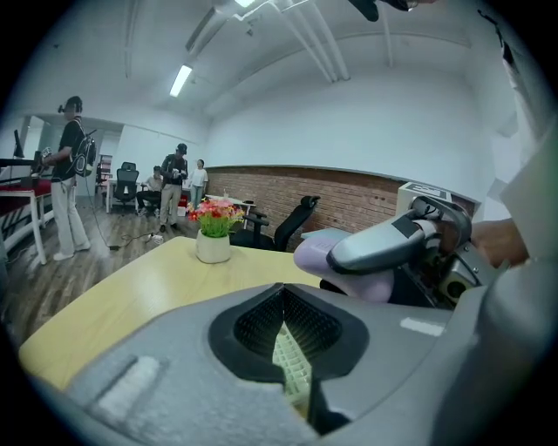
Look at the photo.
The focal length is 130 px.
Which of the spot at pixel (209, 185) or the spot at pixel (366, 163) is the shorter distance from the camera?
It looks like the spot at pixel (366, 163) is nearer.
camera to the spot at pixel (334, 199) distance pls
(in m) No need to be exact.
The spot at pixel (334, 199) sits about 1.5 meters away.
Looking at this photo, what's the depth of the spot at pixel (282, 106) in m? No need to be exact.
It's about 1.8 meters away.
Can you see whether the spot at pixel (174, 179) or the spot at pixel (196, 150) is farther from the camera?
The spot at pixel (196, 150) is more distant.
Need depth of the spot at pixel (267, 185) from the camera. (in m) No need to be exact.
Around 2.1 meters.
